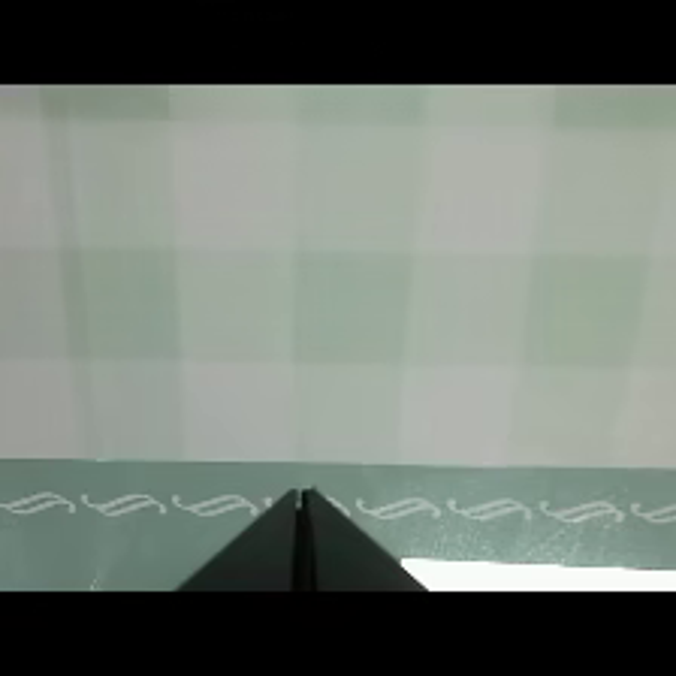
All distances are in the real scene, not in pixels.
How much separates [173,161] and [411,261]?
0.301 feet

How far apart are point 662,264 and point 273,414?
15.5cm

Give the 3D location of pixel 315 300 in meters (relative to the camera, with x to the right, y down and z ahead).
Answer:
(0.008, -0.028, 0.258)

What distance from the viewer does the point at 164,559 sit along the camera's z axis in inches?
11.64

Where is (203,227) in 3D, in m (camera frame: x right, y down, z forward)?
(-0.032, -0.053, 0.247)

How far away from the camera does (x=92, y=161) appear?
9.35 inches

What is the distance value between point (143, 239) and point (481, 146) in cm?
12.2

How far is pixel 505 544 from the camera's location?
0.975 feet

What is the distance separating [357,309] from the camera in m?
0.259

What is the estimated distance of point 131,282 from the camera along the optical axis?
0.254 m

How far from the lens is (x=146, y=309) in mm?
258

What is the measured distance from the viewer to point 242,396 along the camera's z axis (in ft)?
0.891

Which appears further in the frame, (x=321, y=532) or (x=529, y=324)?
(x=529, y=324)

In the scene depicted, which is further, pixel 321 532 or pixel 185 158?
pixel 185 158

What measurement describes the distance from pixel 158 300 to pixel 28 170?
62mm

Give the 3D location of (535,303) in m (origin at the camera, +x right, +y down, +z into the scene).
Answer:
(0.091, -0.027, 0.259)

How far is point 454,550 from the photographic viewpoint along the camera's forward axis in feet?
0.969

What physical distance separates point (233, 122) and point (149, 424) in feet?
0.389

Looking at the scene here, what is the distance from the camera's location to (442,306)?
0.259 meters
